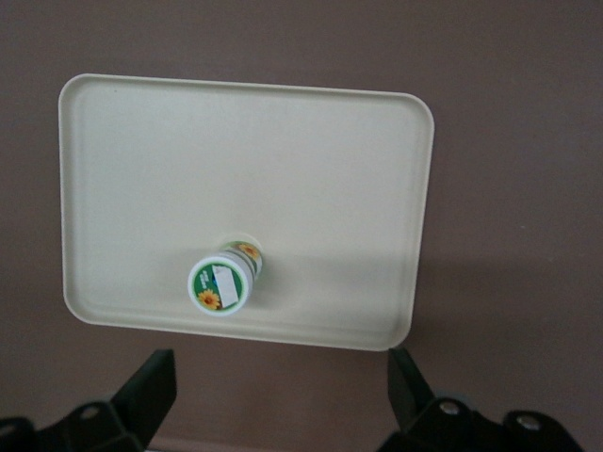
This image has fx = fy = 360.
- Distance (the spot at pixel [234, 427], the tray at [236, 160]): 310 mm
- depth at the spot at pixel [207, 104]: 372 mm
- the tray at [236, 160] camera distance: 379 mm
